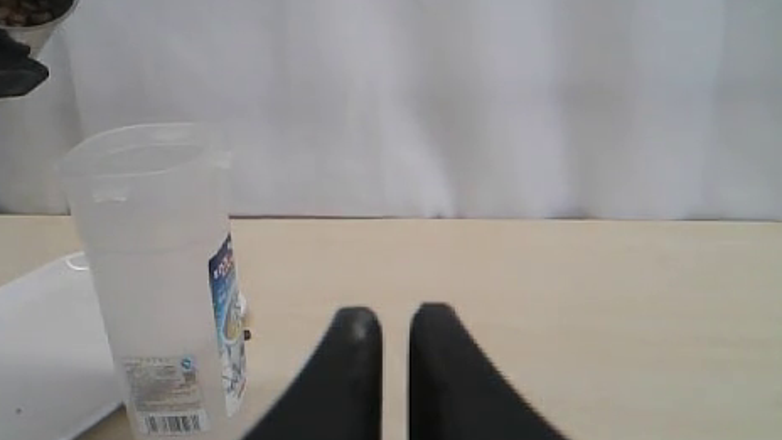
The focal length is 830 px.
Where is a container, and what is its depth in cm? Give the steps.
Location: (159, 285)
Edges: (98, 297), (237, 279)
Size in the image = √((237 - 98)² + (297 - 279)²) = 140 px
Real size ≈ 6.8 cm
Depth = focal length · real size / size in the image = 830 · 6.8 / 140 = 40.3 cm
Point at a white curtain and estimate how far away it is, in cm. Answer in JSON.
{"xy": [504, 7], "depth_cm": 64.2}
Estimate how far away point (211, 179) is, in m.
0.396
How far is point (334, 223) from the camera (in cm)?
71.9
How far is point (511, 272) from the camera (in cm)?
61.3
